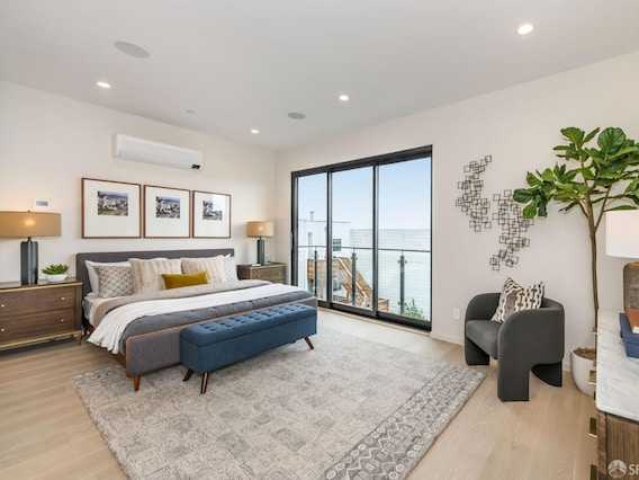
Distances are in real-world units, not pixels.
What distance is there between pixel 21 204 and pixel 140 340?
2.48m

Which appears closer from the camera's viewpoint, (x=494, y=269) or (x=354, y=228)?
(x=494, y=269)

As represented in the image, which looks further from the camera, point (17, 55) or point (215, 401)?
point (17, 55)

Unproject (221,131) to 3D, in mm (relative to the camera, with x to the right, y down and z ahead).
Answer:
(-1563, -1732, 5033)

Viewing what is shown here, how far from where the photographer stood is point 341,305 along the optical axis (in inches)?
210

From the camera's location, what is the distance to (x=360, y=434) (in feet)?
6.83

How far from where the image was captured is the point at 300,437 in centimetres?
205

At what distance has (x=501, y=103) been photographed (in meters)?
3.44

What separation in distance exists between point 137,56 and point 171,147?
176 cm

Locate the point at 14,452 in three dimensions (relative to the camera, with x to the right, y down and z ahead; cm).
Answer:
(-185, 129, 194)

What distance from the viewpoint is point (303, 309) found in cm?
344

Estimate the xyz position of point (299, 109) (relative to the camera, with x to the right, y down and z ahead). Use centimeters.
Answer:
(-25, -169, 409)

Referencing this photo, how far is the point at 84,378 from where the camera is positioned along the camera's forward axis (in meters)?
2.86

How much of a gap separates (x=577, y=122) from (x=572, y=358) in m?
2.21

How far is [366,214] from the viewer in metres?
4.98

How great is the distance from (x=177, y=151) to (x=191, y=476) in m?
4.17

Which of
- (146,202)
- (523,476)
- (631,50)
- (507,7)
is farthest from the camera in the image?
(146,202)

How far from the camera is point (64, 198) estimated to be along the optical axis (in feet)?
12.8

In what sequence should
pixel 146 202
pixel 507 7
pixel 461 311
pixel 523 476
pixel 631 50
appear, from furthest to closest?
pixel 146 202, pixel 461 311, pixel 631 50, pixel 507 7, pixel 523 476

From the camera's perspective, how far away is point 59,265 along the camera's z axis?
3.79 metres

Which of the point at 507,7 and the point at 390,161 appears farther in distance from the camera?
the point at 390,161

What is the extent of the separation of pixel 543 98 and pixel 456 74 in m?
0.94

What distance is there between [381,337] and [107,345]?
296 centimetres
